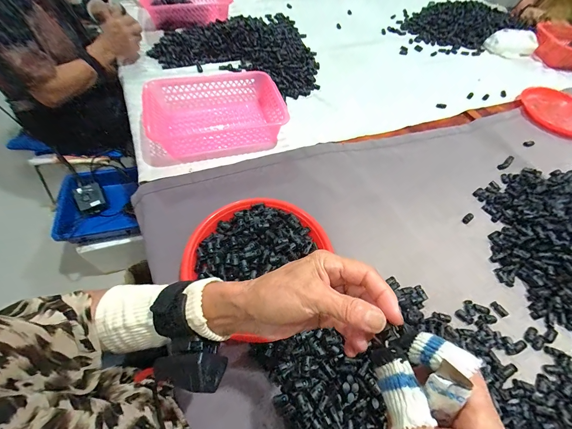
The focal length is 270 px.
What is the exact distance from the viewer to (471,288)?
0.497 meters

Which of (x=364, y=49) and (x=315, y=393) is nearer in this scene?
(x=315, y=393)

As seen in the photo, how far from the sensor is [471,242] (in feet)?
1.829

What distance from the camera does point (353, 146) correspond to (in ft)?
2.199

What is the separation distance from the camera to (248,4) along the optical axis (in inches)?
40.28

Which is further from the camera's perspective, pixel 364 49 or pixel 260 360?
pixel 364 49

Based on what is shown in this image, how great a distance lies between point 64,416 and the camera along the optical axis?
0.227 m

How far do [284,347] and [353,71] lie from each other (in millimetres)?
876

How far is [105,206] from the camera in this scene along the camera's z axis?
0.858 meters

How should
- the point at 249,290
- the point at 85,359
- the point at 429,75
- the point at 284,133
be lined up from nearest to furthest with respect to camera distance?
the point at 249,290
the point at 85,359
the point at 284,133
the point at 429,75

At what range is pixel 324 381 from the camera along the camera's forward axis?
1.247 feet

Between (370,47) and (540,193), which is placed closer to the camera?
(540,193)

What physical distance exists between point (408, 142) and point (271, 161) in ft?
1.191

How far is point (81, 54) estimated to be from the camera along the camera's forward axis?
812mm

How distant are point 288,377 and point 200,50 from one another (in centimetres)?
95.3

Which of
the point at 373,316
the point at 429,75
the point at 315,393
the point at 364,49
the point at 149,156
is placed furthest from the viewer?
the point at 364,49

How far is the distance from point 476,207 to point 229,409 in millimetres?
639

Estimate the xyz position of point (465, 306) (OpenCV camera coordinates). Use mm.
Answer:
(318, 164, 474)

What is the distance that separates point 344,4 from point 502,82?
72.4 cm

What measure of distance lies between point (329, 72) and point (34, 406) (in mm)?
969

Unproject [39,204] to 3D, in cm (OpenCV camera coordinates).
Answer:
(-99.8, -4.1, 107.9)

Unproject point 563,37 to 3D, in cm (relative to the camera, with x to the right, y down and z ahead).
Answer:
(115.2, -73.5, 111.0)

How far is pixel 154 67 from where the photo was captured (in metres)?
0.836
